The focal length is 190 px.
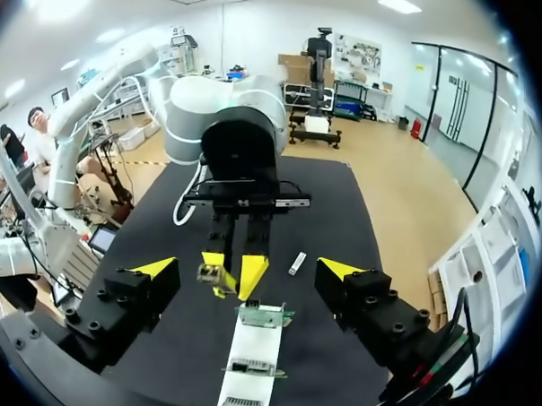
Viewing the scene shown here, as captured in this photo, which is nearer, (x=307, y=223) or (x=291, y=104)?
(x=307, y=223)

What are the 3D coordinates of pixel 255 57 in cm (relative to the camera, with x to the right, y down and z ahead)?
(-24.3, -289.4, 296.0)

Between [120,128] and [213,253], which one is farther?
[120,128]

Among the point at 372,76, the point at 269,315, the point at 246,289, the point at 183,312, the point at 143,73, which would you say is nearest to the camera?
the point at 246,289

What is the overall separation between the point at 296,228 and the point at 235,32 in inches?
160.41

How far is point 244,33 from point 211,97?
3918 millimetres

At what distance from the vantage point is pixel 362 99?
3354 mm

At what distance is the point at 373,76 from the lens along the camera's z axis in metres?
3.098

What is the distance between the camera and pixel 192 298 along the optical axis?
12.20 inches

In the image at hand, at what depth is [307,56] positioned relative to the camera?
250.9 cm

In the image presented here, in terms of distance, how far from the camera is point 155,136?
2581mm

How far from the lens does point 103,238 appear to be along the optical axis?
2.546ft

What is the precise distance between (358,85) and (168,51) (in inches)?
151.44

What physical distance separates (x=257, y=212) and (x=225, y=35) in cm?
420.6

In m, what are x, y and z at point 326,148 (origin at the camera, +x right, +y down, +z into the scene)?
(0.727, -0.702, 2.327)

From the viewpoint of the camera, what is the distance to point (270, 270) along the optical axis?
37.2 cm

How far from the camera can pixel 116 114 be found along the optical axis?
12.043 feet

